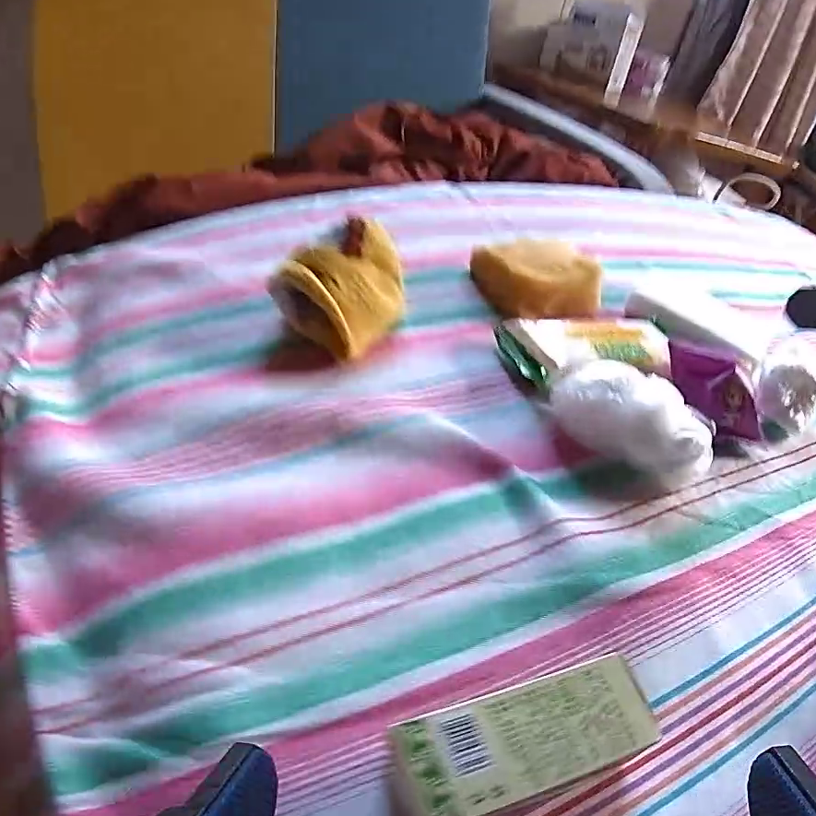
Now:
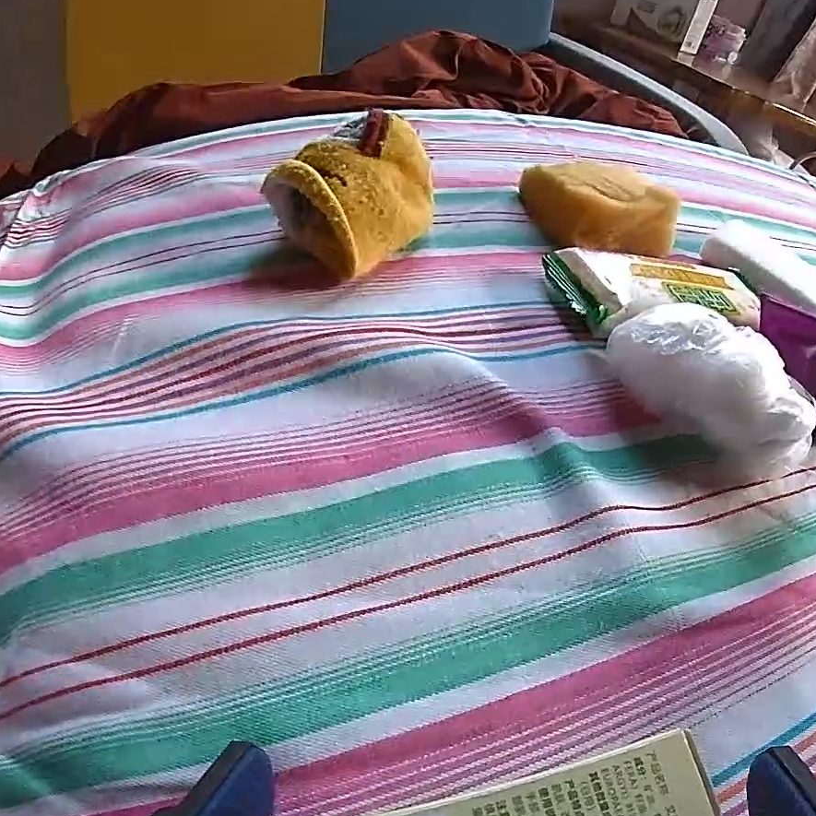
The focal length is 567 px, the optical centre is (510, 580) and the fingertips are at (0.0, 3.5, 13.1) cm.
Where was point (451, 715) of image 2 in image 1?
[462, 669]
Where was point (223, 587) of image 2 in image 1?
[293, 596]
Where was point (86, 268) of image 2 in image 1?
[117, 353]
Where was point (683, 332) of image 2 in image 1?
[605, 385]
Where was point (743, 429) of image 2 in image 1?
[655, 453]
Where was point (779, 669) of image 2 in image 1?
[699, 624]
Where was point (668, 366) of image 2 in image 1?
[596, 413]
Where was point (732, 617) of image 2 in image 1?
[658, 589]
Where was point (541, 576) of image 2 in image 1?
[515, 572]
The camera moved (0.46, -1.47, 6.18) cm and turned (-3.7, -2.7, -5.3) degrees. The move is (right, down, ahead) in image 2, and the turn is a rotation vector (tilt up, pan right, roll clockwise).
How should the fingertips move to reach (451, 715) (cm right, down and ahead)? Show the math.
Match in image 1: (462, 669)
Lens distortion: small
With the camera's turn undone = (462, 669) rotated by (3.7, 2.7, 5.3) degrees = (483, 628)
Shift in y = 628 - 715 = -87 px
Pixels from centre = 628 - 580 = 48 px
Depth = (focal length * move down - pixels from centre * move ahead) / shift = (567 * (-1.47) - 48 * 6.18) / (-87) = (-833.49 - 296.64) / (-87) = -1130.13 / (-87) = 13.0 cm
Right of the camera = (x - centre x) * depth / focal length = (451 - 510) * 13.0 / 567 = -1.4 cm
Down from the camera = (y - centre y) * depth / focal length = (715 - 580) * 13.0 / 567 = 3.1 cm
From the fingertips = (right, down, depth) - fingertips = (-1.4, 3.1, 13.0) - (0.0, 3.5, 13.1) = (-1.4, -0.4, -0.1) cm
Would closing now pinch that exact spot? yes
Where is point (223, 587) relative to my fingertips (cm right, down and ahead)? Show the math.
Match in image 1: (293, 596)
Lens distortion: too large to triangulate
Depth by eye ≈ 12.7 cm
Right of the camera ≈ -7.1 cm
Down from the camera ≈ 0.2 cm
From the fingertips = (right, down, depth) - fingertips = (-7.1, 0.2, 12.7) - (0.0, 3.5, 13.1) = (-7.1, -3.3, -0.4) cm
Would closing now pinch that exact spot? no
